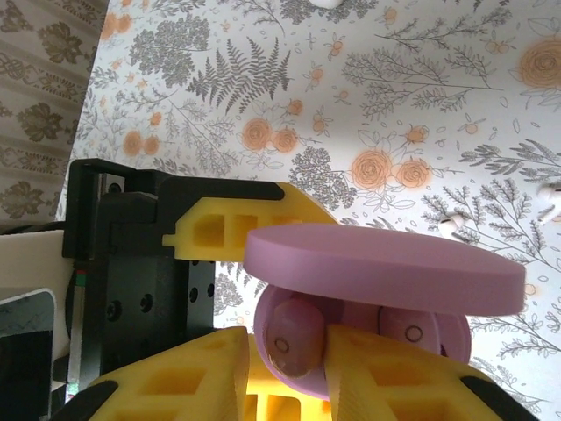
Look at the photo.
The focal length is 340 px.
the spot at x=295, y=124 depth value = 395 mm.
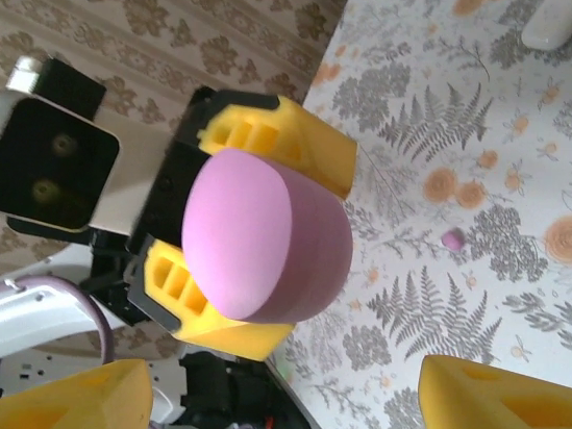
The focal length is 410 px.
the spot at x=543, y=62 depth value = 402 mm.
